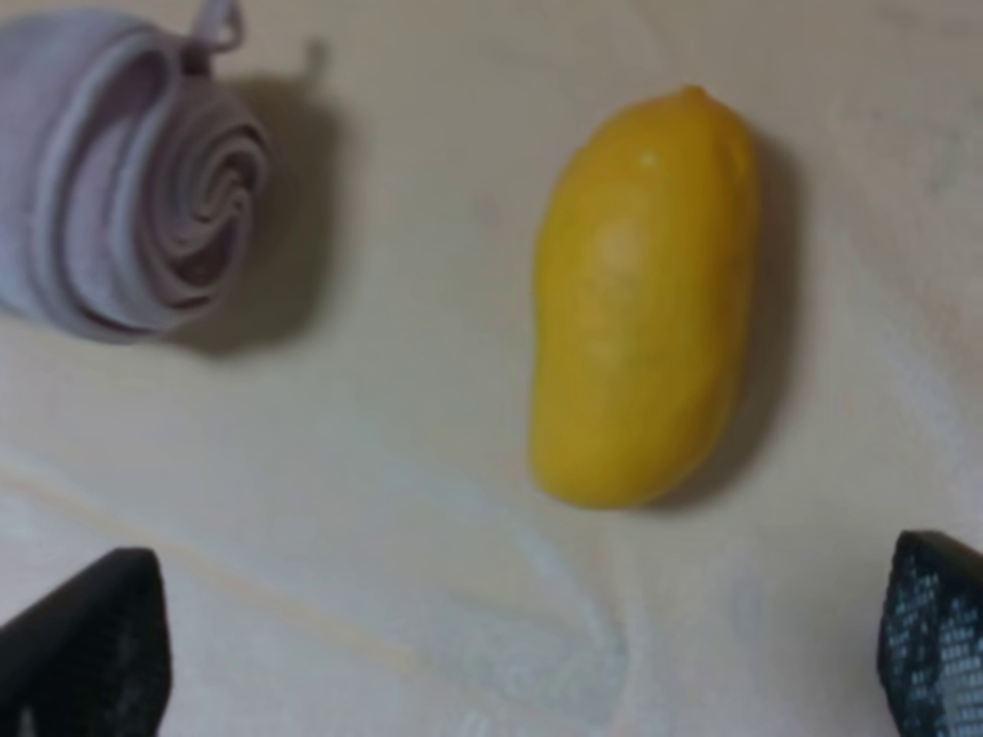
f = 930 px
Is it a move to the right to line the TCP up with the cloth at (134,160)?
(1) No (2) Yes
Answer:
(1)
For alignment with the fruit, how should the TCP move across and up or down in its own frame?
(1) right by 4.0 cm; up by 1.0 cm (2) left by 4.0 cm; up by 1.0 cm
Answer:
(1)
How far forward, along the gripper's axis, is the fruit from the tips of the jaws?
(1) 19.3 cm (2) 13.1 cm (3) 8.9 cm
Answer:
(2)
